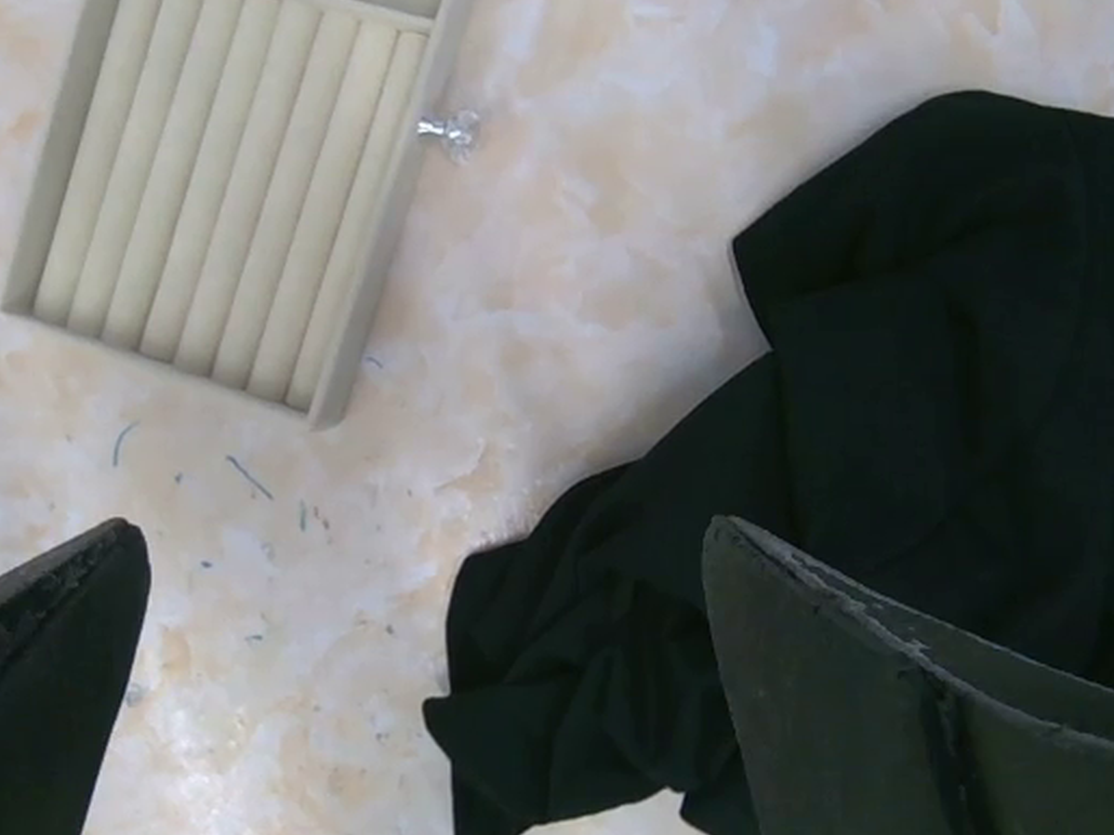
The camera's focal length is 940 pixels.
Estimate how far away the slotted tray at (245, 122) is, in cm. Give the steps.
Real size ≈ 13.8 cm
Edge pixels: (73, 49), (421, 159)
Apparent size = √((421 − 73)² + (159 − 49)²) = 365 px
Depth = focal length × real size ÷ apparent size = 940 × 13.8 ÷ 365 = 35.5 cm
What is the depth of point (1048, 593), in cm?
26.8
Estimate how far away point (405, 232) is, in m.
0.346
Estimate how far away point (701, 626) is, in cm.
28.2
